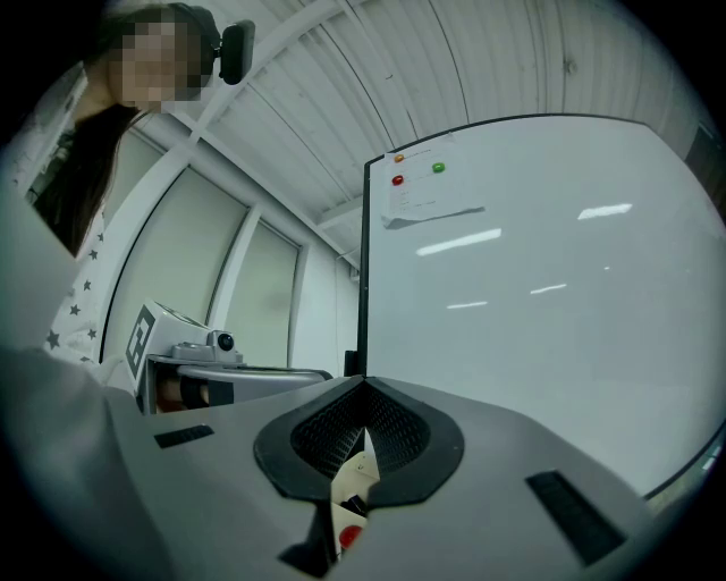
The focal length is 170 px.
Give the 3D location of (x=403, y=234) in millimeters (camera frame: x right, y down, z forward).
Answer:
(54, -74, 227)

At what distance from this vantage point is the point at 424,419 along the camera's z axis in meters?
0.054

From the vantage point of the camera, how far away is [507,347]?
0.138m

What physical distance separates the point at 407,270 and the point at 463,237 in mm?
79

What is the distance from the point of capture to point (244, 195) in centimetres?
101.1

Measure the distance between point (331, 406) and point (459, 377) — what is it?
152mm

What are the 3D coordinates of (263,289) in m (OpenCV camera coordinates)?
(-0.777, 0.014, 1.219)

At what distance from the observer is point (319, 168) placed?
103.9 centimetres

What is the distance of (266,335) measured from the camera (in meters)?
1.184

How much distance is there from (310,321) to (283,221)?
0.887 meters

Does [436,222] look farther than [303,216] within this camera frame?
No

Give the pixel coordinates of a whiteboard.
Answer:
(546,318)

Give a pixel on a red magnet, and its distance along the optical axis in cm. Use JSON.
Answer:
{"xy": [397, 180], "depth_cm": 24.8}

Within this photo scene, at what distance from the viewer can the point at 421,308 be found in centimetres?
19.6

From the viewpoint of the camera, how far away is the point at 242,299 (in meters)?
1.063

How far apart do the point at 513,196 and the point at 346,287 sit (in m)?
1.804

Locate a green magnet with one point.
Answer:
[439, 169]

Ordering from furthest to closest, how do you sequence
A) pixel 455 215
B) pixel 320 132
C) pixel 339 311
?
1. pixel 339 311
2. pixel 320 132
3. pixel 455 215

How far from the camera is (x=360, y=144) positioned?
90.6 cm

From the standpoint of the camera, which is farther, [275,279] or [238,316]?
[275,279]
